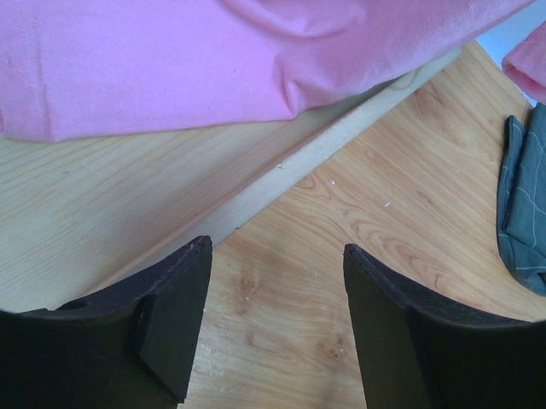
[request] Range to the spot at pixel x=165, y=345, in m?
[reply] The depth is 0.093 m.
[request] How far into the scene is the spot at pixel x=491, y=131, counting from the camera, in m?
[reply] I'd estimate 0.424 m.
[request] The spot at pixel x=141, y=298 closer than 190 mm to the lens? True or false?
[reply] True.
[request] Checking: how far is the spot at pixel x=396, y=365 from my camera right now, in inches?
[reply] The spot at pixel x=396, y=365 sits about 3.2 in away.
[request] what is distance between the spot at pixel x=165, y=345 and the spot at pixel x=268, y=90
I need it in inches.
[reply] roughly 8.0 in
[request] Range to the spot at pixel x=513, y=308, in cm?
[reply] Approximately 38.7 cm.
